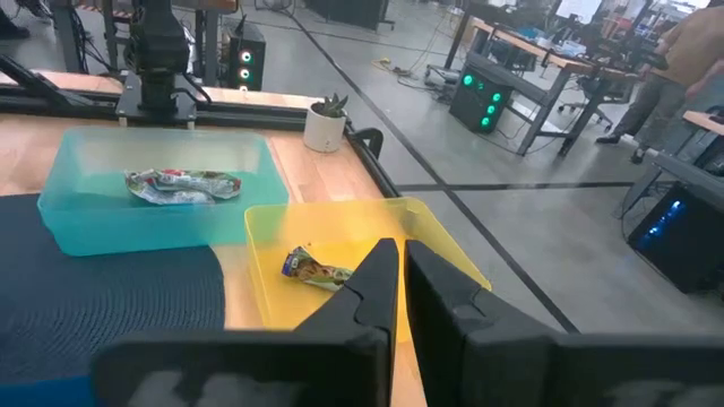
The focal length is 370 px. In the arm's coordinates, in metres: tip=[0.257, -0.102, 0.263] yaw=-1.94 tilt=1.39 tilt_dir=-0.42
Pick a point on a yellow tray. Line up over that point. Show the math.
Yellow tray: at (337, 230)
Going straight down, the gripper lands: below the picture
Gap right in the picture ≈ 0.013 m
Gap up in the picture ≈ 0.333 m
Picture right, in the arm's axes = (cos(yaw), sin(yaw)) = (cos(-1.94), sin(-1.94)) = (-0.361, -0.933)
Picture up, in the arm's axes = (-sin(yaw), cos(yaw)) = (0.933, -0.361)
Move = gap right × picture right + gap up × picture up = 0.013 × (-0.361, -0.933) + 0.333 × (0.933, -0.361) = (0.306, -0.132) m
Target = tip + move = (0.257, -0.102) + (0.306, -0.132) = (0.563, -0.234) m
Length of the move = √(0.306² + (-0.132)²) = 0.333 m
Lined up before the move (within 0.02 m)? 0.333 ≥ 0.02, so no
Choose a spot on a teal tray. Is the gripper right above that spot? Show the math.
Teal tray: at (102, 221)
Going straight down, the gripper lands: below the picture
Gap right in the picture ≈ -0.239 m
Gap up in the picture ≈ 0.227 m
Picture right, in the arm's axes = (cos(yaw), sin(yaw)) = (cos(-1.94), sin(-1.94)) = (-0.361, -0.933)
Picture up, in the arm's axes = (-sin(yaw), cos(yaw)) = (0.933, -0.361)
Move = gap right × picture right + gap up × picture up = -0.239 × (-0.361, -0.933) + 0.227 × (0.933, -0.361) = (0.298, 0.141) m
Target = tip + move = (0.257, -0.102) + (0.298, 0.141) = (0.555, 0.039) m
Length of the move = √(0.298² + 0.141²) = 0.330 m
Lined up (within 0.02 m)? 0.330 ≥ 0.02, so no
